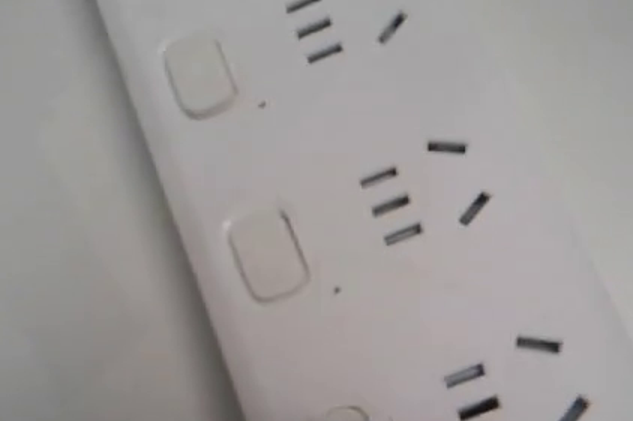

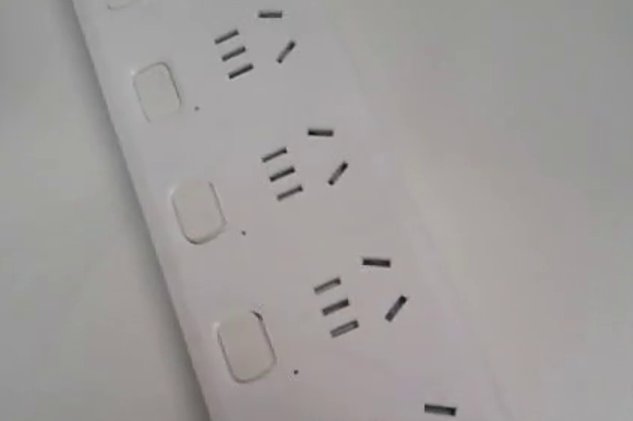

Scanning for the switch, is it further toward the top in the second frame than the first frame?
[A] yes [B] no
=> [B] no
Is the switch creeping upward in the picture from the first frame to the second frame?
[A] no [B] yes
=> [A] no
